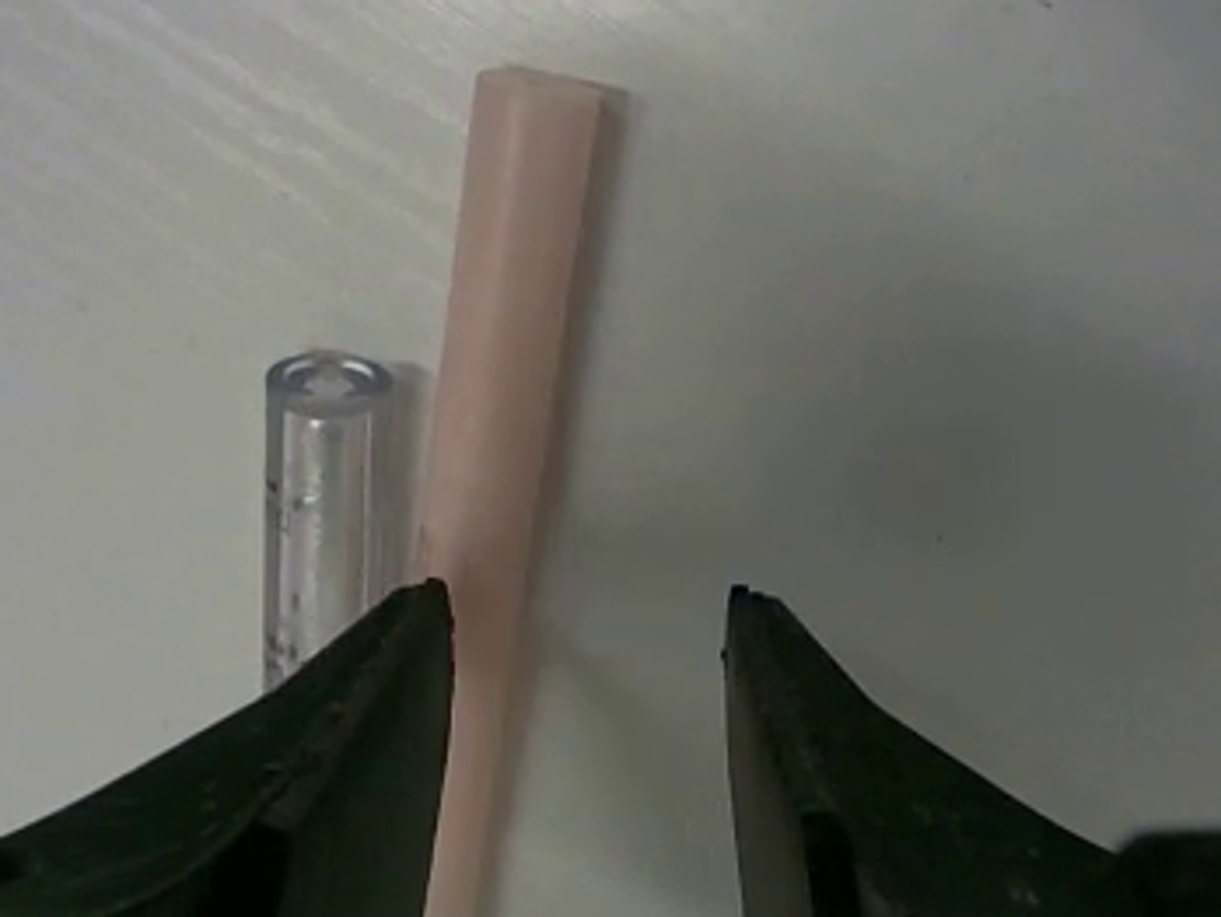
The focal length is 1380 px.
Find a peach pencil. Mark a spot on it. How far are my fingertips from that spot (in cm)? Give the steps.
Where the fingertips would meet: pixel (587, 624), depth ≈ 14.9 cm
Peach pencil: pixel (505, 456), depth ≈ 15.8 cm
Ahead = object depth - fingertip depth = 15.8 - 14.9 = 0.9 cm
Right of the fingertips ≈ -1.0 cm
Down from the fingertips ≈ -1.8 cm
Straight-line distance = √(ahead² + right² + down²) = √(0.9² + (-1.0)² + (-1.8)²) = 2.2 cm
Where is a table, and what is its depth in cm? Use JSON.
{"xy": [1198, 138], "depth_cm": 13.9}
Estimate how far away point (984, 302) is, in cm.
14.9
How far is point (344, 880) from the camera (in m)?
0.10
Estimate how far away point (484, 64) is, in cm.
14.5
